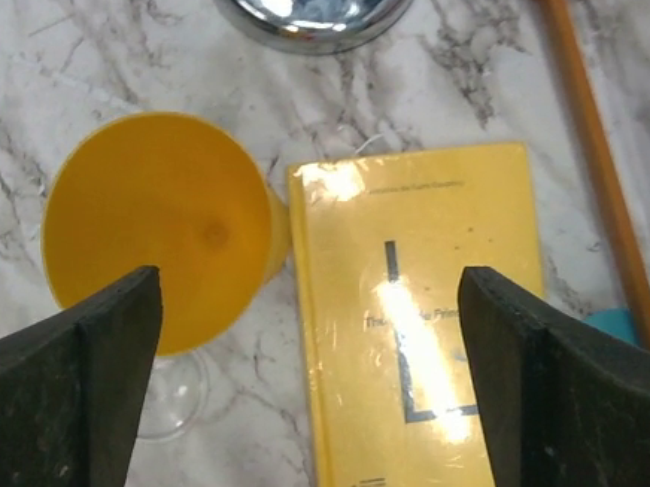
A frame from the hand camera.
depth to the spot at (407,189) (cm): 35.3
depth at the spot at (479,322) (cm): 13.0
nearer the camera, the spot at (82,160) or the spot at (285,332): spot at (82,160)
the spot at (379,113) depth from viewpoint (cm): 36.8
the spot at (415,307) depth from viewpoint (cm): 35.4
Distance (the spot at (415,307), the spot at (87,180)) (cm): 20.9
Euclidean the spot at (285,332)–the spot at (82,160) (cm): 19.4
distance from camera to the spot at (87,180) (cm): 21.1
